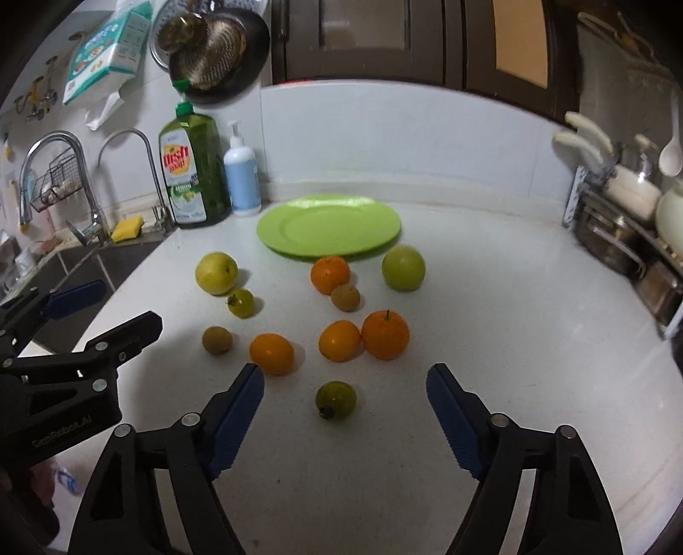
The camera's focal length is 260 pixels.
what is distance between the point at (477,314) and the green apple at (404,268)
(Unit: cm)
Answer: 9.5cm
At what distance from the camera does the stem at (387,314) appear, in cm?
Answer: 20.4cm
Give me the depth of the point at (480,329). (Unit: cm)
Answer: 24.1cm
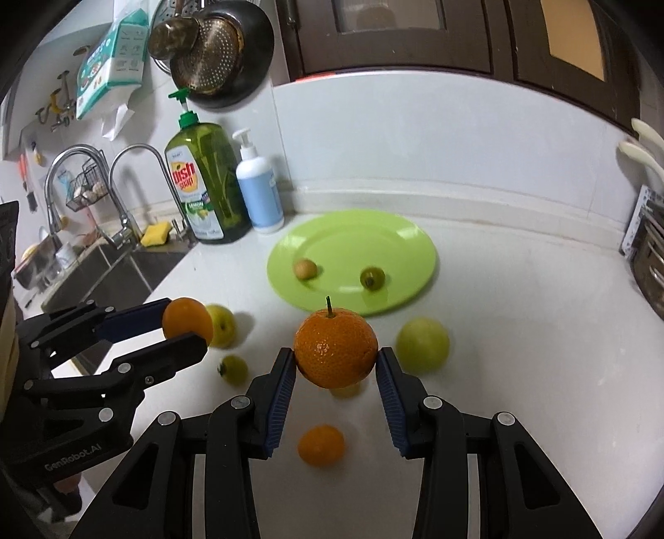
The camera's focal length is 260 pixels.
what is distance between the round green plate at (411,236) and the point at (260,358)
(Unit: cm)
Answer: 25.2cm
At what distance from the camera does the round green plate at (411,236) appear, in cm?
Answer: 34.4cm
Give me the depth of the point at (211,307). (Unit: cm)
Answer: 24.7cm
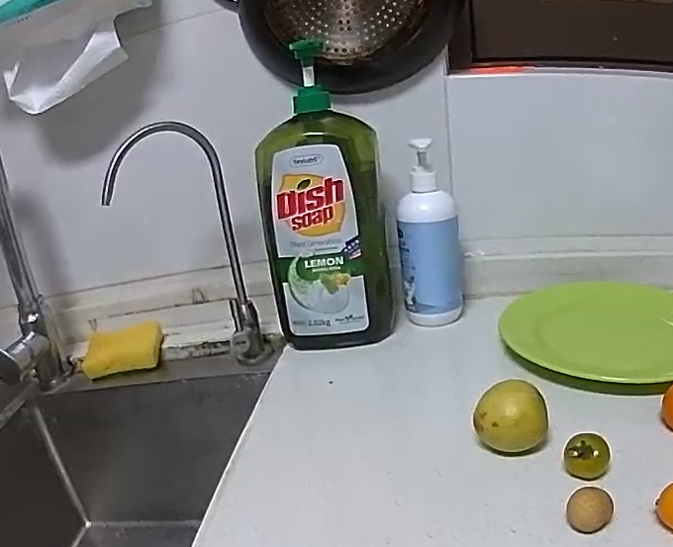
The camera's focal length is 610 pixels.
what is distance between the green plate at (616,333) and the dish soap bottle at (332,223)
(Unit: cm)
Answer: 28.3cm
At what distance from the camera does the yellow-green pear at (510,417) appear, in cm?
Answer: 36.8cm
Give me the depth of the yellow sponge at (121,351). (Unit: cm)
Answer: 66.4cm
